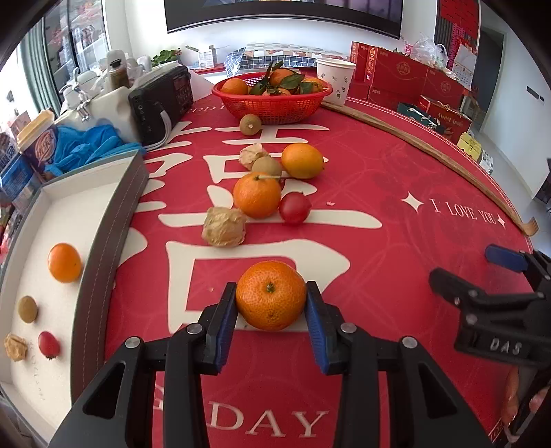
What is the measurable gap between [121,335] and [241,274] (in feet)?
0.32

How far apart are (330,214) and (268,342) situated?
0.347 ft

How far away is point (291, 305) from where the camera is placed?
0.315ft

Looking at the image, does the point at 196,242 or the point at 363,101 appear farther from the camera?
the point at 363,101

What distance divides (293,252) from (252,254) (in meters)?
0.03

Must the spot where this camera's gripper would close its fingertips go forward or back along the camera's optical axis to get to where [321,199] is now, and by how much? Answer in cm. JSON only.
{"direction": "forward", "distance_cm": 4.2}

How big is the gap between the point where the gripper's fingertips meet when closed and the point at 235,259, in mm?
32

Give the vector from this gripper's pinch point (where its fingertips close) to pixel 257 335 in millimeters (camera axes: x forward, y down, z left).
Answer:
(-18, 23, 7)

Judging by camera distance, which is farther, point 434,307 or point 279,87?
point 279,87

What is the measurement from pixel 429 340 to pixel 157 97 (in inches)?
14.59

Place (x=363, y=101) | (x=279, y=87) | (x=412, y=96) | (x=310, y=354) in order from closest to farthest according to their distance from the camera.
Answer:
1. (x=310, y=354)
2. (x=279, y=87)
3. (x=363, y=101)
4. (x=412, y=96)

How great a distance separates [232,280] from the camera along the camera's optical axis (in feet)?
0.44

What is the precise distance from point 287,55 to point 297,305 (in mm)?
1520

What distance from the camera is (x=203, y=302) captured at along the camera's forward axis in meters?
0.12

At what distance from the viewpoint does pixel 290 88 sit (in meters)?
0.22

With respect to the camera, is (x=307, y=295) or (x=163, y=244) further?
(x=163, y=244)

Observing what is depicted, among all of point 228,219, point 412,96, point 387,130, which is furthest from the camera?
point 412,96

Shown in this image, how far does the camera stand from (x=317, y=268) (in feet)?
0.45

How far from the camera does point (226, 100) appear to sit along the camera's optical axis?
0.23 m

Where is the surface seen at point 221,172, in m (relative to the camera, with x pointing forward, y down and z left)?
(0.196, -0.061, 0.047)

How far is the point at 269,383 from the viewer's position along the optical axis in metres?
0.10

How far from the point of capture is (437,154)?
0.22 meters

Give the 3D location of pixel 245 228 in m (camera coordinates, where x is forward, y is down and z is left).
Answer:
(0.156, -0.005, 0.018)

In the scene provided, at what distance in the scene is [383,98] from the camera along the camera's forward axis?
994mm

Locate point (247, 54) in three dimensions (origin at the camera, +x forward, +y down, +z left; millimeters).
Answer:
(1010, -1195, 148)

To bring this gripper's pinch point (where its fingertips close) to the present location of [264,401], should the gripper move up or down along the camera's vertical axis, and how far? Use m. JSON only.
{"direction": "down", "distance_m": 0.055}

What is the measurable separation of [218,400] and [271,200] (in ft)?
0.43
